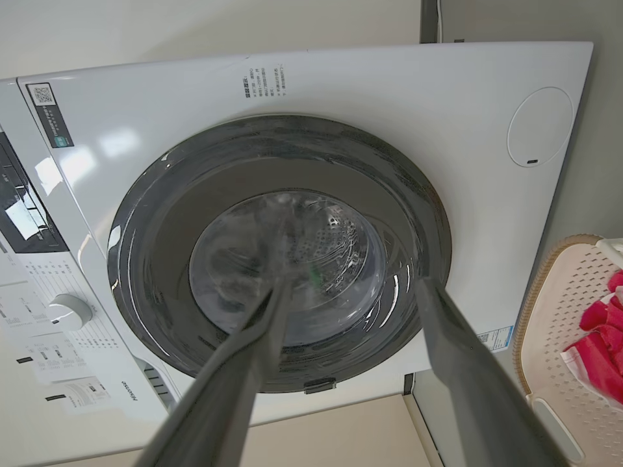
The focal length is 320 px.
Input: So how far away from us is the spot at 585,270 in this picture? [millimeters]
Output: About 387 mm
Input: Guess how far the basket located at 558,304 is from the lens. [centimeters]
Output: About 42.6 cm
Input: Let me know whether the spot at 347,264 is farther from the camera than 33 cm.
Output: Yes
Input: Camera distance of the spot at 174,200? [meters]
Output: About 0.417 m
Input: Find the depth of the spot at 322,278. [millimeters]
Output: About 580 mm
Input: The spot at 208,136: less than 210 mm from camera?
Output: No
